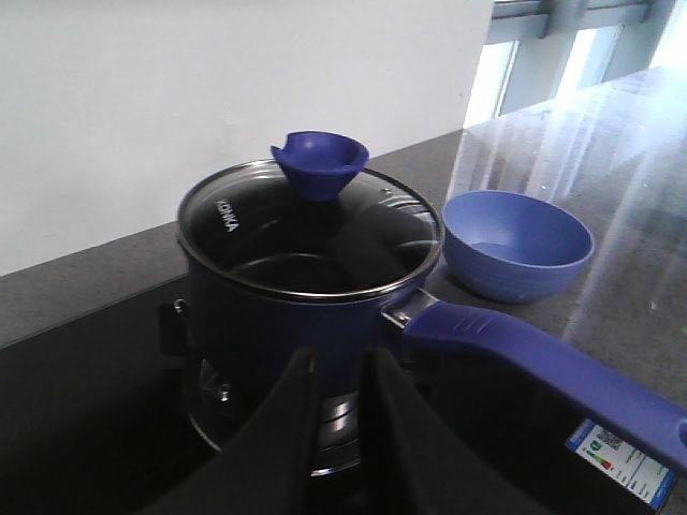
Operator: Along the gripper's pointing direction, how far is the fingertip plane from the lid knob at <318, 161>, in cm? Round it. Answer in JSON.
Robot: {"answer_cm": 22}
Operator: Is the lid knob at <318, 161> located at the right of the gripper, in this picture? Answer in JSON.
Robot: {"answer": false}
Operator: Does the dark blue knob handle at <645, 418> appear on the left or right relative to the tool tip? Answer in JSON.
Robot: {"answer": "right"}
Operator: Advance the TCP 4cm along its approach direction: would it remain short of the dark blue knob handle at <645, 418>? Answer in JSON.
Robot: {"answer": true}
